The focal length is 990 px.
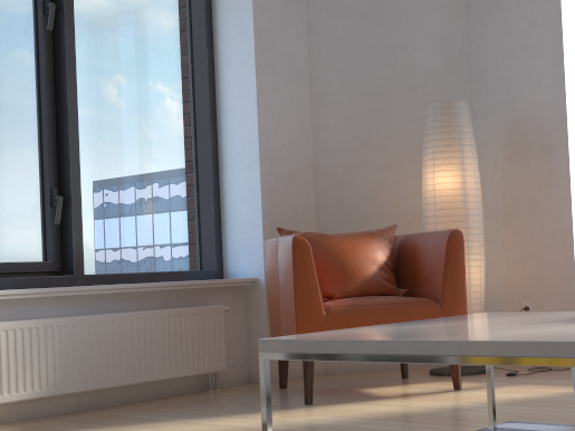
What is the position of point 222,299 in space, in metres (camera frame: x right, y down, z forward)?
(-0.36, 0.47, 5.61)

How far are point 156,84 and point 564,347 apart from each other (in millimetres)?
4174

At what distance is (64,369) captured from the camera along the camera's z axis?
473cm

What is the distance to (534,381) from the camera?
4.97 meters

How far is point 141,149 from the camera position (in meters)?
5.68

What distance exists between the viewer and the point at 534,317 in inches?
114

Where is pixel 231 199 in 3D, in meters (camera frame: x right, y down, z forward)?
(-0.32, -0.09, 5.84)

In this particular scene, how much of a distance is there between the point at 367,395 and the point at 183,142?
198 centimetres

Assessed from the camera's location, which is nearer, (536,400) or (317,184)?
(536,400)

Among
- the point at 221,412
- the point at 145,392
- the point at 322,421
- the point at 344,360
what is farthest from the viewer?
the point at 145,392

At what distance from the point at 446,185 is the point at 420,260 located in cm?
64

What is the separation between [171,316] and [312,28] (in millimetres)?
2008

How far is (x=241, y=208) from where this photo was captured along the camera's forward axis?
5.78 meters

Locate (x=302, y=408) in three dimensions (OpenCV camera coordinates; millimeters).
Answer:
(67, 876, 4501)

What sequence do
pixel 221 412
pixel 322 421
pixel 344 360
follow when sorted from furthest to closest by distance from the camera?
pixel 221 412 > pixel 322 421 > pixel 344 360

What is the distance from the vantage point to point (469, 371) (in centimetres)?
544

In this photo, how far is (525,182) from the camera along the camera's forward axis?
5.77m

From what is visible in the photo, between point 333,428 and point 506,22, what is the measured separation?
10.0 feet

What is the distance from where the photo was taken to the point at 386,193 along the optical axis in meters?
6.00

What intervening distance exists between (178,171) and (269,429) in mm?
3439

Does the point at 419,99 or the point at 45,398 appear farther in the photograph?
the point at 419,99

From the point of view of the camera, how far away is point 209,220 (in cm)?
589

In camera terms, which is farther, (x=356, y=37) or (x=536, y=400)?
(x=356, y=37)
